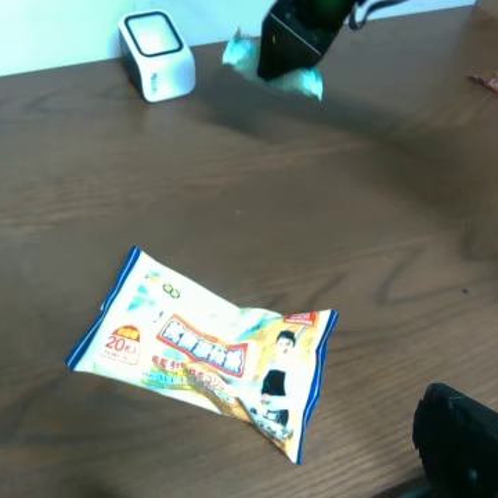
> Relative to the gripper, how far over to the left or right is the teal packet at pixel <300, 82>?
Right: 10.6 centimeters.
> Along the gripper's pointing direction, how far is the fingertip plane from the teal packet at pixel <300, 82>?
43.0 centimeters.
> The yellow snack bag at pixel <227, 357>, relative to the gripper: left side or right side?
Right.
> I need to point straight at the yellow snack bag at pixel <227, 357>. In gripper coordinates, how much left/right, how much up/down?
Right: 2.6 centimeters, down: 19.9 centimeters.
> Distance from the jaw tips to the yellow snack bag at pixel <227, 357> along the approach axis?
25.7 centimeters.
